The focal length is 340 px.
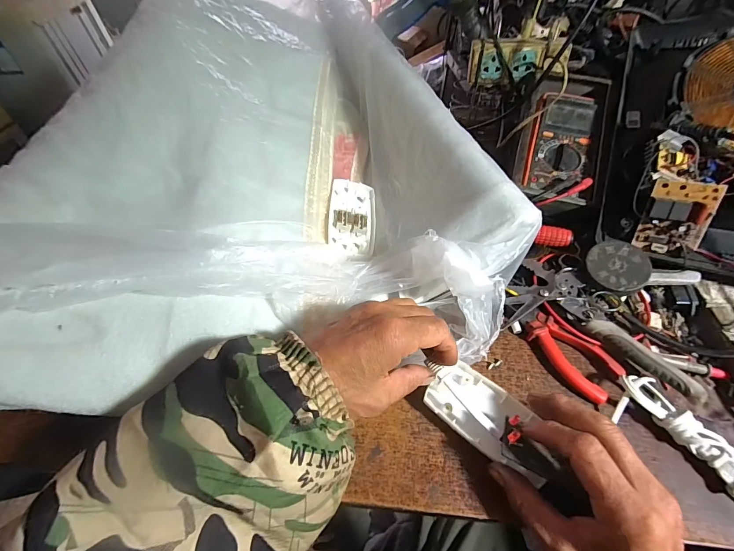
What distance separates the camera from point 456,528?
50.7cm

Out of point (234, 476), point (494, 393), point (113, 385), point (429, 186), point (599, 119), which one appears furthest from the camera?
point (599, 119)

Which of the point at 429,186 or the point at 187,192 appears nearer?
the point at 187,192

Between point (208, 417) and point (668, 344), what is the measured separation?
1.403 feet

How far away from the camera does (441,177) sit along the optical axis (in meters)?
0.35

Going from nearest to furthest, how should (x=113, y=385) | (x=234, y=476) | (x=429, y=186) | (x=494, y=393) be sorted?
(x=234, y=476) → (x=113, y=385) → (x=494, y=393) → (x=429, y=186)

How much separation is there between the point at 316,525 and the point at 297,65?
50.8 cm

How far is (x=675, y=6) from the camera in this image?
626 mm

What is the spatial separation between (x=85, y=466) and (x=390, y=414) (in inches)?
8.42

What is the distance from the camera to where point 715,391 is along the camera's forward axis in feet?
1.06

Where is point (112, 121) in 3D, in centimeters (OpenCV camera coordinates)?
(-24.9, -15.1, 33.4)

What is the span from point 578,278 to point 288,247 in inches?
12.16

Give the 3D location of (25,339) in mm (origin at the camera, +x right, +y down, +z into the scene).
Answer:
(-243, 46, 244)

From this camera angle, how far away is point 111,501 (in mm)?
203

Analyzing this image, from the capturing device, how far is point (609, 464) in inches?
8.36

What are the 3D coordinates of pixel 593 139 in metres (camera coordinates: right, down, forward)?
(0.303, -0.182, 0.458)

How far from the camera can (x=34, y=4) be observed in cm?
115.3

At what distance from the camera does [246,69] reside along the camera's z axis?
42.2cm

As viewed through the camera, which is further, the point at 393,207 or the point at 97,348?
the point at 393,207

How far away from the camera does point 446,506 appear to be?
26.3 centimetres

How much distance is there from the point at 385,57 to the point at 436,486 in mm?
462

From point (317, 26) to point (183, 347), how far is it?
20.18 inches

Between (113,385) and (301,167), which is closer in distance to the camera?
(113,385)
